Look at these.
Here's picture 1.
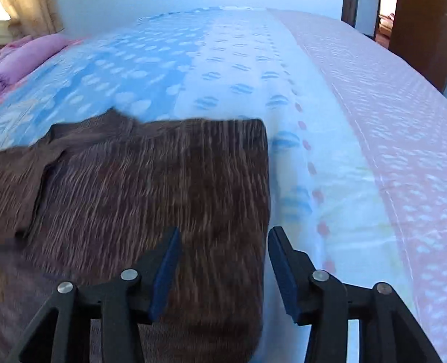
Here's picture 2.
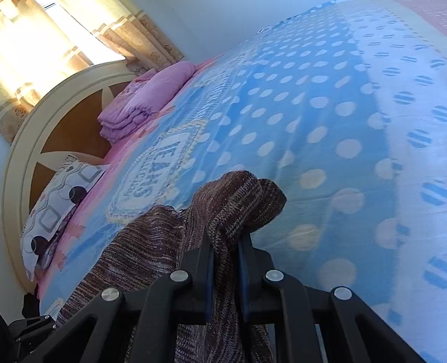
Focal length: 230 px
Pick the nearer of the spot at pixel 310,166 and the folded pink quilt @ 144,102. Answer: The spot at pixel 310,166
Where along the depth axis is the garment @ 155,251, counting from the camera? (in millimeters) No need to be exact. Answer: Roughly 185 millimetres
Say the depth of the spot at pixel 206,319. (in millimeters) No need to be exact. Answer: Roughly 65 millimetres
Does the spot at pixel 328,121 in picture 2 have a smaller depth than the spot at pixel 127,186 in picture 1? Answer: No
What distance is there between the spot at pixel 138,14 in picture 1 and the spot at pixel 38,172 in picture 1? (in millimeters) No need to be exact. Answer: Roughly 2082 millimetres
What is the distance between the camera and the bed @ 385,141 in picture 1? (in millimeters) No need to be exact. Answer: Roughly 227 millimetres
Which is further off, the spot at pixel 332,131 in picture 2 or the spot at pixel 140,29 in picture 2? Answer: The spot at pixel 140,29 in picture 2
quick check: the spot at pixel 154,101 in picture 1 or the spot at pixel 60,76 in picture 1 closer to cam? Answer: The spot at pixel 154,101 in picture 1
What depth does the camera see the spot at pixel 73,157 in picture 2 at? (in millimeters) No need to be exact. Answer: Roughly 1037 millimetres
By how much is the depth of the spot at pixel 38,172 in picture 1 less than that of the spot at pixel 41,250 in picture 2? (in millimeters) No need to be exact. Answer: 399 millimetres
